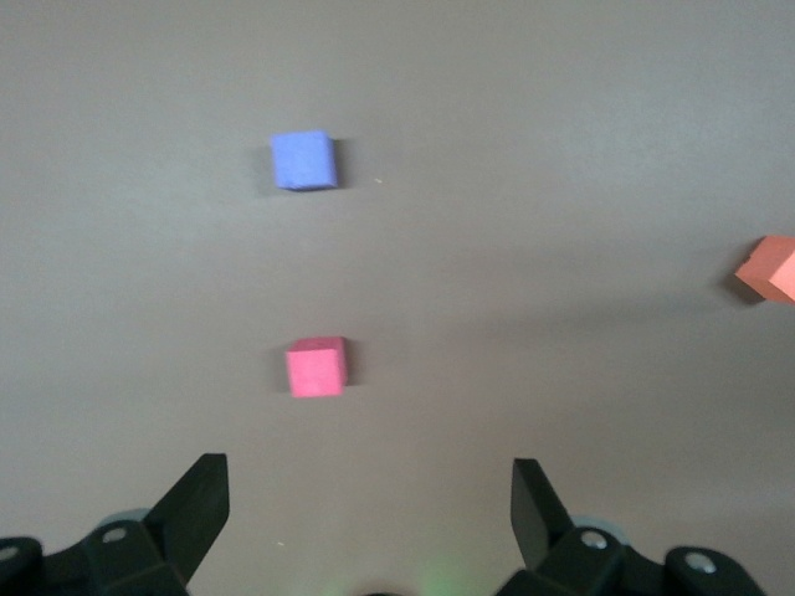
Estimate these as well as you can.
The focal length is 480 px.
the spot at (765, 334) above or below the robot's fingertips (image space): above
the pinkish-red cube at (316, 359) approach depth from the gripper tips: 0.417 meters
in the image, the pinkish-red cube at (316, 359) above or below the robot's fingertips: above
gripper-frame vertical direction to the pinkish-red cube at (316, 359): down
